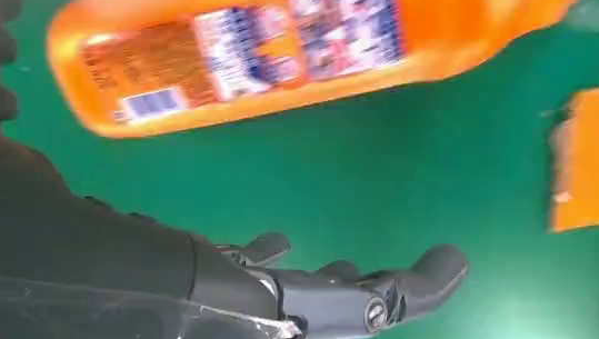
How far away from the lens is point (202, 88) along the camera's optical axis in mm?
255

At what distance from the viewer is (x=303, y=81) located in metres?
0.253

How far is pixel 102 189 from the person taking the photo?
1.278ft

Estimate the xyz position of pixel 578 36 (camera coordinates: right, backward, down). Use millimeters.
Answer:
(178, -287, -85)

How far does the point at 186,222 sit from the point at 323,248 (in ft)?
0.378

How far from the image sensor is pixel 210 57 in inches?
9.63

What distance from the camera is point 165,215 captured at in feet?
1.311

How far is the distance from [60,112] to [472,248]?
1.102 ft

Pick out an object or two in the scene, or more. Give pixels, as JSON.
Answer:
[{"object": "orange bottle", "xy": [319, 23]}]

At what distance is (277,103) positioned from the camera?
10.42 inches

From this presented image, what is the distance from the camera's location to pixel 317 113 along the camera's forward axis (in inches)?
13.22

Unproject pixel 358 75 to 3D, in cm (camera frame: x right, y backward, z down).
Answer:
(3.1, -25.0, -5.0)

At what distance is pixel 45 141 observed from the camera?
1.200 ft
